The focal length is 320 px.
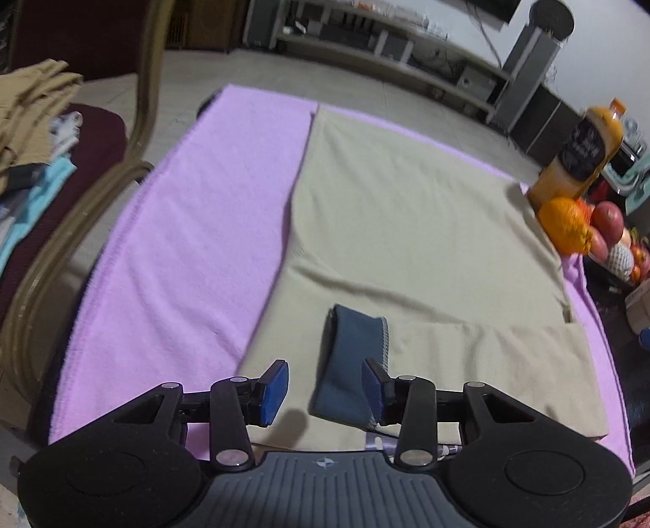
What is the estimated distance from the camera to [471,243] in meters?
0.365

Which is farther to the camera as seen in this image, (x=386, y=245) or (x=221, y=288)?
(x=386, y=245)

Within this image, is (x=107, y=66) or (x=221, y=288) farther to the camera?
(x=107, y=66)

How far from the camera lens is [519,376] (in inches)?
9.94

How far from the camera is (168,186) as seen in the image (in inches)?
11.59

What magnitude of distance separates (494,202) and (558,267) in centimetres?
14.5

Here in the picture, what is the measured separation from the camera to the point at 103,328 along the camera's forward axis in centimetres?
19.0

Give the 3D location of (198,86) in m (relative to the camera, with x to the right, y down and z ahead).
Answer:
(-0.616, -0.886, 1.280)

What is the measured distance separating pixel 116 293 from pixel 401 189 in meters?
0.342

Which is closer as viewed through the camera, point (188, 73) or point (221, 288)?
point (221, 288)

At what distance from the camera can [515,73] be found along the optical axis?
165.1 cm

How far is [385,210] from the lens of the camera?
353 mm

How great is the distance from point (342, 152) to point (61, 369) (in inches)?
15.78

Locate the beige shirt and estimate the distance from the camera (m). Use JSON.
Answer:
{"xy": [409, 229], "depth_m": 0.342}

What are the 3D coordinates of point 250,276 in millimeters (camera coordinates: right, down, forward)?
(-61, 10, 254)

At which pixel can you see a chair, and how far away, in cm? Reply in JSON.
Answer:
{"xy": [92, 170], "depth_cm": 24.7}

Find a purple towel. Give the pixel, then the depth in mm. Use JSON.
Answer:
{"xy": [198, 229], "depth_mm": 270}

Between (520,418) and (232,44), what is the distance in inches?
93.05

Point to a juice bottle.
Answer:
(583, 158)

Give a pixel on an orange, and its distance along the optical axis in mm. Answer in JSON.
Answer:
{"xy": [564, 223], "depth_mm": 379}

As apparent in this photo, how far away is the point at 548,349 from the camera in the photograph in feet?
0.932

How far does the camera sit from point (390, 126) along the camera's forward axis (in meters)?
0.511
